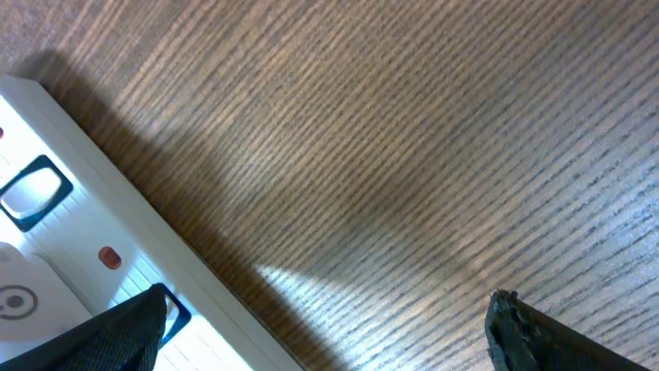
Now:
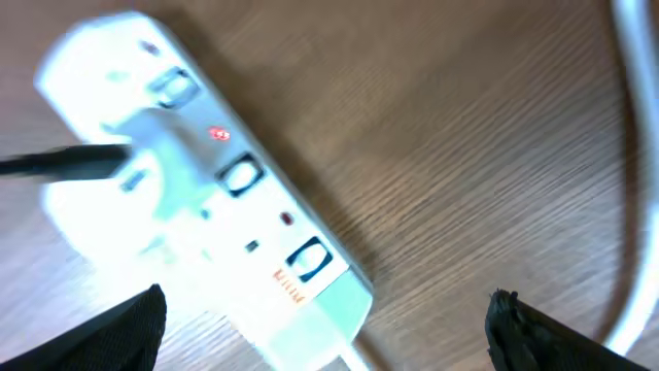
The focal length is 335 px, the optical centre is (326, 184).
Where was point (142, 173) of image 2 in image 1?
out of view
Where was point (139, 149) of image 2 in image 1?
out of view
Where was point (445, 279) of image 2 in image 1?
out of view
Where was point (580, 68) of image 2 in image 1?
out of view
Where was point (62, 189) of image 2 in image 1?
out of view
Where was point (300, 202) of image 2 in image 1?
[251, 355]
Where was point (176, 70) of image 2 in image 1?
[30, 158]
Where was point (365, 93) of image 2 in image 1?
[346, 164]
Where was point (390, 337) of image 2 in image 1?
out of view
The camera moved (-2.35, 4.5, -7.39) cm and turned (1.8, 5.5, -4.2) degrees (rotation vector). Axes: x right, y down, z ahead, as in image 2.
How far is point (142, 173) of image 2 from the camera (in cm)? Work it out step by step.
Match in image 1: out of view, so can't triangulate
Depth ≈ 13.3 cm
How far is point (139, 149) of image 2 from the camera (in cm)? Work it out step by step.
Match in image 1: out of view, so can't triangulate
Depth ≈ 13.2 cm
